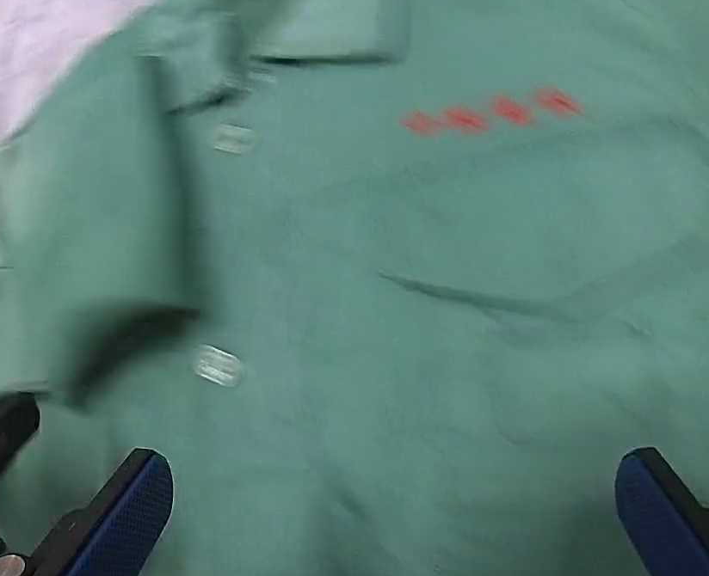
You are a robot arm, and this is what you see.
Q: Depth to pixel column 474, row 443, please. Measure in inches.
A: Estimated at 7.2 inches.
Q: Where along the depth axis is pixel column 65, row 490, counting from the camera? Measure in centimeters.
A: 24.8 centimeters, roughly.
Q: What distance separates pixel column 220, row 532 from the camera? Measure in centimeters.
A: Its depth is about 20.4 centimeters.
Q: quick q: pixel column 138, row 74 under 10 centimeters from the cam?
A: no
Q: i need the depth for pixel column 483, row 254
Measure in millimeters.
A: It's roughly 203 millimeters from the lens.
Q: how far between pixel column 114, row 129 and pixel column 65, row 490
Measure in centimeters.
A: Somewhere around 21.8 centimeters.
